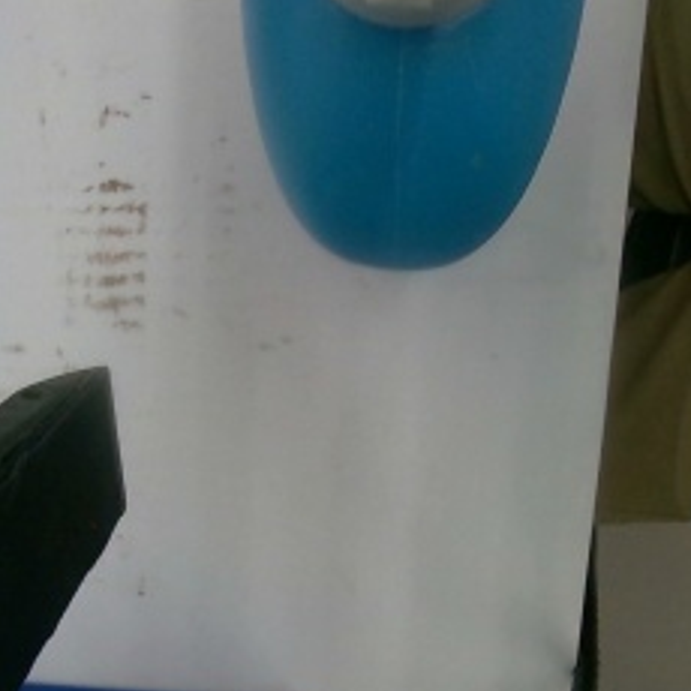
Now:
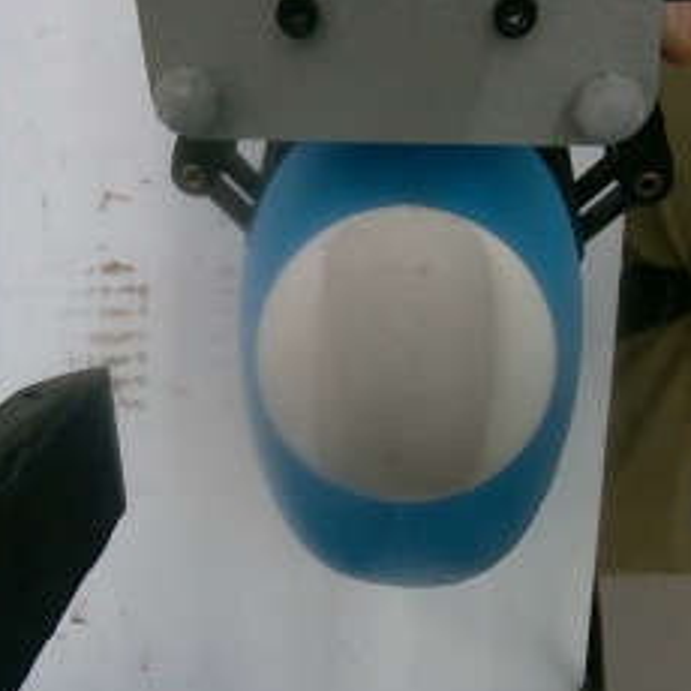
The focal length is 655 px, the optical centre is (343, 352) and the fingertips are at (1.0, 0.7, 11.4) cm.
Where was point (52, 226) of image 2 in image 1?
[50, 143]
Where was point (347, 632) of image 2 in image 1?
[347, 558]
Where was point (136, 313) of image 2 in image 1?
[135, 233]
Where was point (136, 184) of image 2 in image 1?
[136, 100]
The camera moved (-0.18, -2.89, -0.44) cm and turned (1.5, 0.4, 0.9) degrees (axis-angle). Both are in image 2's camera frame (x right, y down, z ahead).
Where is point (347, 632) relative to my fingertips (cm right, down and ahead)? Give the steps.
Same point in image 1: (347, 558)
Lens distortion: small
With the camera's turn undone = (347, 558) rotated by (-1.5, -0.4, -0.9) degrees = (346, 577)
Parallax in y = 577 - 632 = -55 px
Pixels from centre = 577 - 352 = 225 px
Depth = (focal length · move down - pixels from centre · move ahead) / parallax = (655 · (-2.89) - 225 · (-0.44)) / (-55) = (-1892.95 - (-99)) / (-55) = -1793.95 / (-55) = 32.6 cm
Right of the camera = (x - centre x) · depth / focal length = (347 - 343) · 32.6 / 655 = 0.2 cm
Down from the camera = (y - centre y) · depth / focal length = (632 - 352) · 32.6 / 655 = 13.9 cm
From the fingertips = (right, down, depth) - fingertips = (0.2, 13.9, 32.6) - (1.0, 0.7, 11.4) = (-0.8, 13.2, 21.2) cm
Between the fingers? no
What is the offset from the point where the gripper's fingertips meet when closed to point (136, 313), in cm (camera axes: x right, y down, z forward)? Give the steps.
Same point in image 1: (135, 233)
Lens distortion: small
With the camera's turn undone = (135, 233) rotated by (-1.5, -0.4, -0.9) degrees = (129, 254)
Parallax in y = 254 - 313 = -59 px
Pixels from centre = 254 - 352 = -98 px
Depth = (focal length · move down - pixels from centre · move ahead) / parallax = (655 · (-2.89) - (-98) · (-0.44)) / (-59) = (-1892.95 - 43.12) / (-59) = -1936.07 / (-59) = 32.8 cm
Right of the camera = (x - centre x) · depth / focal length = (136 - 343) · 32.8 / 655 = -10.4 cm
Down from the camera = (y - centre y) · depth / focal length = (313 - 352) · 32.8 / 655 = -2.0 cm
From the fingertips = (right, down, depth) - fingertips = (-10.4, -2.0, 32.8) - (1.0, 0.7, 11.4) = (-11.4, -2.7, 21.4) cm
Between the fingers? no
